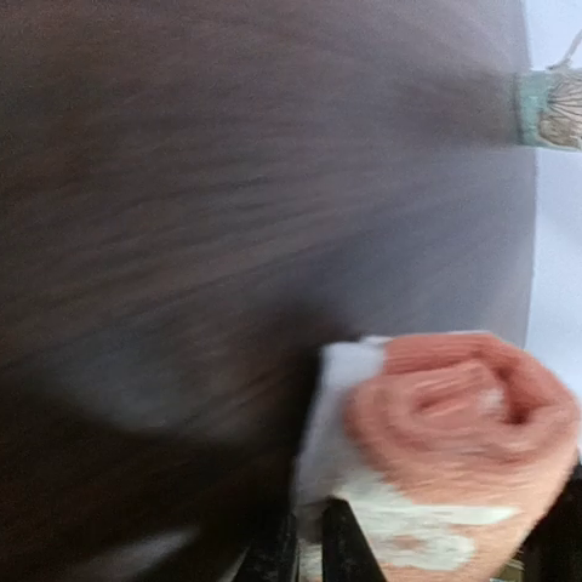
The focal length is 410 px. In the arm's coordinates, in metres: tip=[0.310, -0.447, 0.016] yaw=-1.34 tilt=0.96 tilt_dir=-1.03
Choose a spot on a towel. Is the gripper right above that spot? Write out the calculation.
Towel: pixel (445, 433)
Going straight down, the gripper lands at: (310, 514)
Gap right in the picture ~ 0.013 m
Gap up in the picture ~ 0.026 m
Picture right, in the arm's axes = (cos(yaw), sin(yaw)) = (cos(-1.34), sin(-1.34)) = (0.229, -0.973)
Picture up, in the arm's axes = (-sin(yaw), cos(yaw)) = (0.973, 0.229)
Move = gap right * picture right + gap up * picture up = 0.013 * (0.229, -0.973) + 0.026 * (0.973, 0.229) = (0.028, -0.007) m
Goal = tip + move = (0.310, -0.447) + (0.028, -0.007) = (0.338, -0.454) m
Distance to move = sqrt(0.028**2 + (-0.007)**2) = 0.029 m
Lined up (within 0.02 m)? 0.029 >= 0.02, so no
